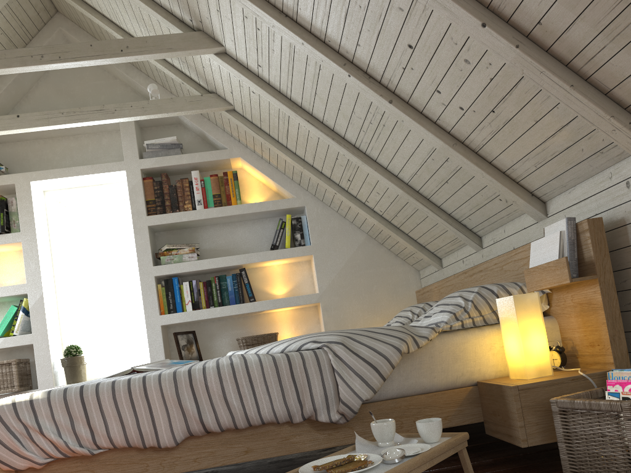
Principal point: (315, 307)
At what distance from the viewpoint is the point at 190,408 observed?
1608 millimetres

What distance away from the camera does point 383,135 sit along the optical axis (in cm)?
228

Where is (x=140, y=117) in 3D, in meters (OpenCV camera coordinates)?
(-0.99, -1.07, 3.05)

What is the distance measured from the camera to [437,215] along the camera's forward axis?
255 cm

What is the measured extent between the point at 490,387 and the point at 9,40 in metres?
3.56

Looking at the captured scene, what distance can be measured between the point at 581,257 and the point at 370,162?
1.20 m

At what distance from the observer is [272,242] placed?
3776mm

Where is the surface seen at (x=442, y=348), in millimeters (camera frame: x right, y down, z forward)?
(410, 134, 1755)

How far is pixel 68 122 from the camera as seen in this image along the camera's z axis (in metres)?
3.00

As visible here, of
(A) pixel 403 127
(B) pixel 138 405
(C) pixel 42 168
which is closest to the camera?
(B) pixel 138 405

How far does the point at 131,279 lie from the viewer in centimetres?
384

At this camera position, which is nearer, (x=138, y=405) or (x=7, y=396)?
(x=138, y=405)

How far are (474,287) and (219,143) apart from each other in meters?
2.28

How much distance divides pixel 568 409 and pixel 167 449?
3.78 ft

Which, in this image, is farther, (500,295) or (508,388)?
(500,295)

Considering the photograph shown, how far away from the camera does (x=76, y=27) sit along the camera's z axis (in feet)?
11.8

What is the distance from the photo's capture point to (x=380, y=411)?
5.68ft

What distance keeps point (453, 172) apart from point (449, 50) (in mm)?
659

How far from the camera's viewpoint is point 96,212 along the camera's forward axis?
385cm

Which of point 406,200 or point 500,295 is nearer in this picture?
point 500,295

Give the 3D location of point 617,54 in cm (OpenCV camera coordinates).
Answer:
(69, -58, 124)

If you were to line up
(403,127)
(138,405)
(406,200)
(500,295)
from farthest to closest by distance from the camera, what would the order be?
(406,200) → (403,127) → (500,295) → (138,405)

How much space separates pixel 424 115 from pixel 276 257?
1.78m
